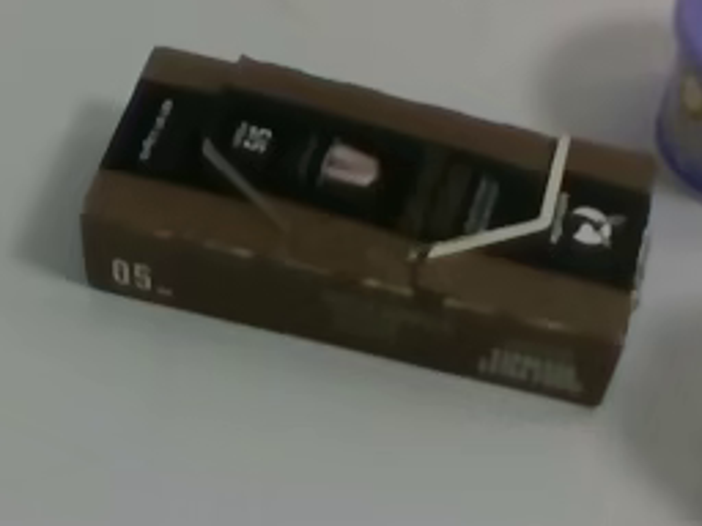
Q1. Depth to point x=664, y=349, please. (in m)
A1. 0.48m

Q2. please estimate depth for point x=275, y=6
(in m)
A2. 0.57m

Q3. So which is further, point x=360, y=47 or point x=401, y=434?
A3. Point x=360, y=47

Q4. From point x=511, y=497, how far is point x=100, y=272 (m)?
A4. 0.13m

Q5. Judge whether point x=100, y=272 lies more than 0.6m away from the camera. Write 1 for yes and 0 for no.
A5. 0

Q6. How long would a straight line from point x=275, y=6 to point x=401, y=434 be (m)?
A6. 0.18m

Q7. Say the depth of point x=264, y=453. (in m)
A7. 0.45m

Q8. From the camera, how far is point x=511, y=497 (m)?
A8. 0.45m

